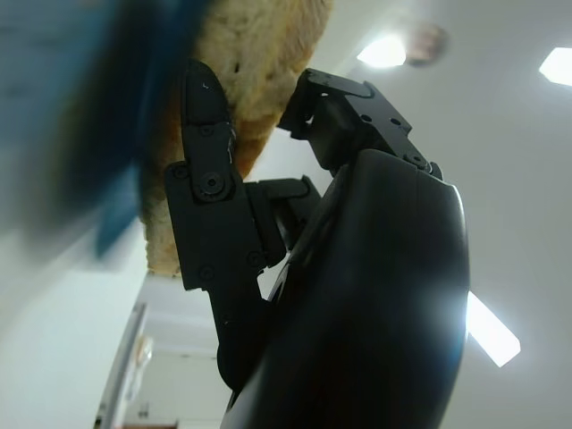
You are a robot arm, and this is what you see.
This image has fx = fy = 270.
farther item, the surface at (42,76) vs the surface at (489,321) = surface at (489,321)
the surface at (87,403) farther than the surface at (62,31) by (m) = 0.307
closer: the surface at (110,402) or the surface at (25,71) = surface at (25,71)
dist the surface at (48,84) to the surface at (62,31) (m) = 0.016
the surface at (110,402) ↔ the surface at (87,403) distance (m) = 1.253
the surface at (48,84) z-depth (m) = 0.080
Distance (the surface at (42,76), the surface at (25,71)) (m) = 0.007
